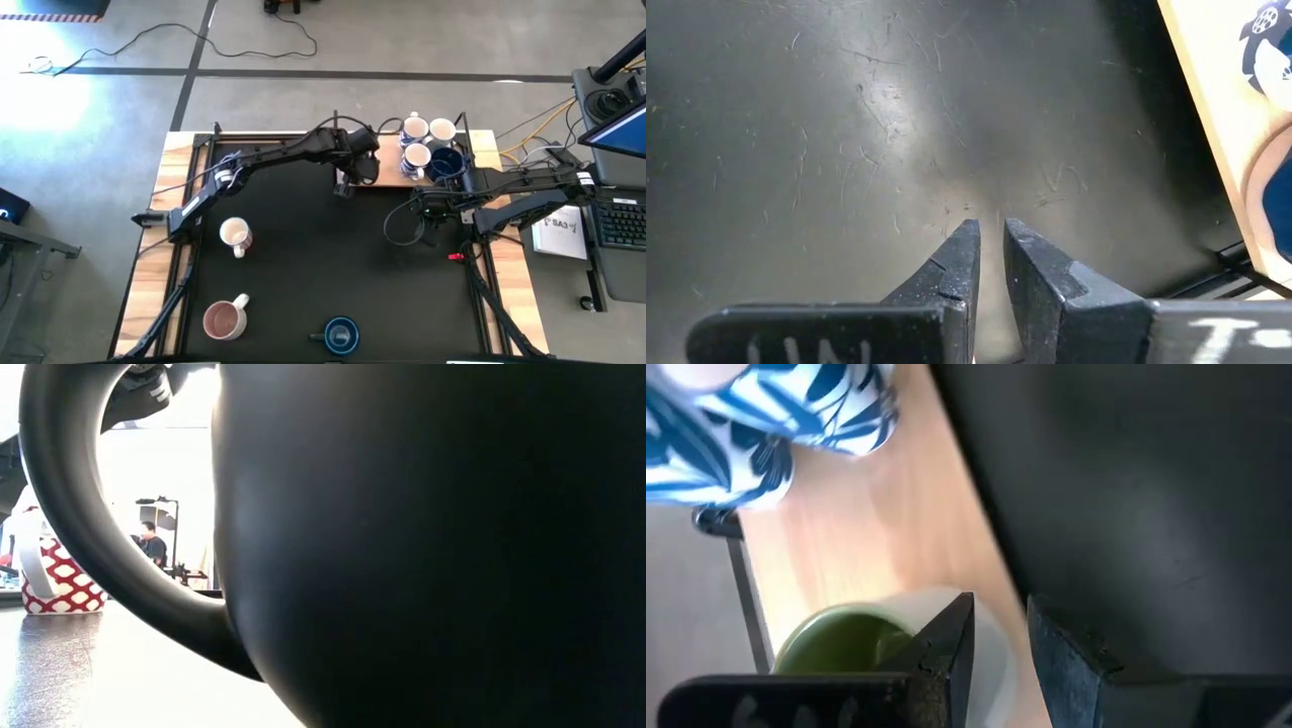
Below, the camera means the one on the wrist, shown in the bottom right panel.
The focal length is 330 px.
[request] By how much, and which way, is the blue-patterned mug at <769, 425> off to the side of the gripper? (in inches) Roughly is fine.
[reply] For the blue-patterned mug at <769, 425>: 4 in left.
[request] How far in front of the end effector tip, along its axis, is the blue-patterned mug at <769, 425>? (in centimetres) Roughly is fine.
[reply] Estimated 8 cm.
